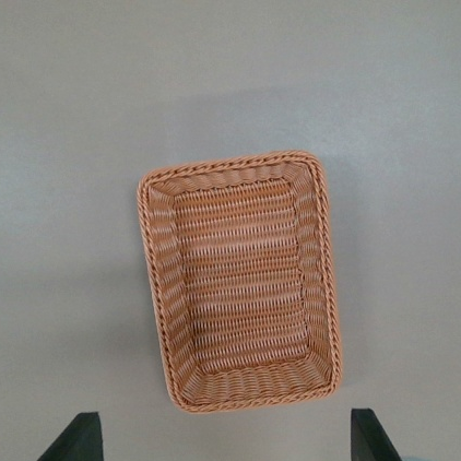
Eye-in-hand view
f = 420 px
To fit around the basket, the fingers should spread twenty-four centimetres.
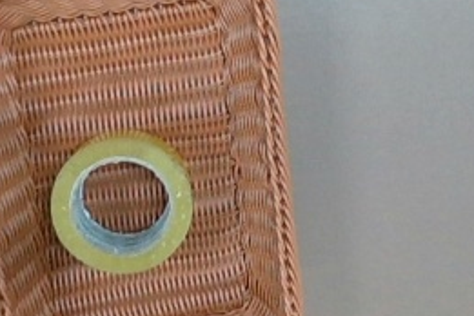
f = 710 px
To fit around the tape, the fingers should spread eleven centimetres.
